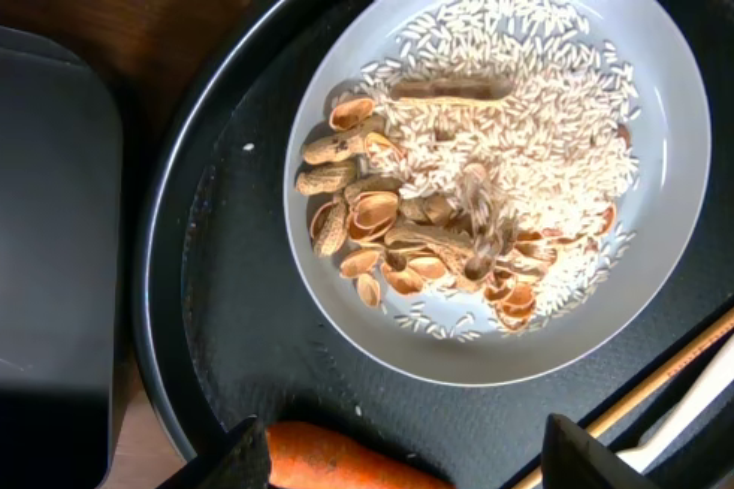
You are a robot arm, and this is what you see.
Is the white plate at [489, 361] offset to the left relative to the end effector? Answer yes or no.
no
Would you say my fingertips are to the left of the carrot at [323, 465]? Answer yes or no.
no
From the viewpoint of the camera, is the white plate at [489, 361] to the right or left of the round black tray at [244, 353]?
right
